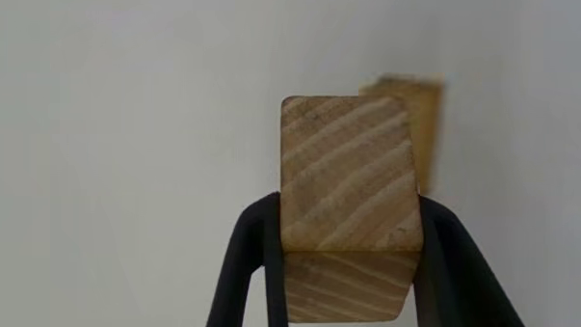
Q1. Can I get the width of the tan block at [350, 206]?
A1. Roughly 26 mm.

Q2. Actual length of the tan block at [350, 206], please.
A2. Roughly 48 mm.

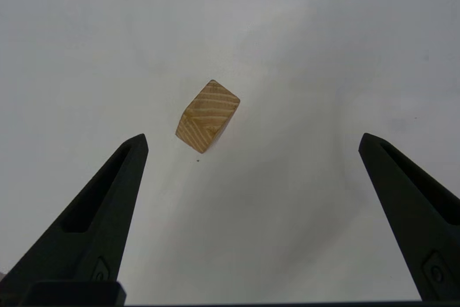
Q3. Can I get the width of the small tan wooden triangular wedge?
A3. Roughly 26 mm.

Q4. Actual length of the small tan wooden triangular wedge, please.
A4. Roughly 46 mm.

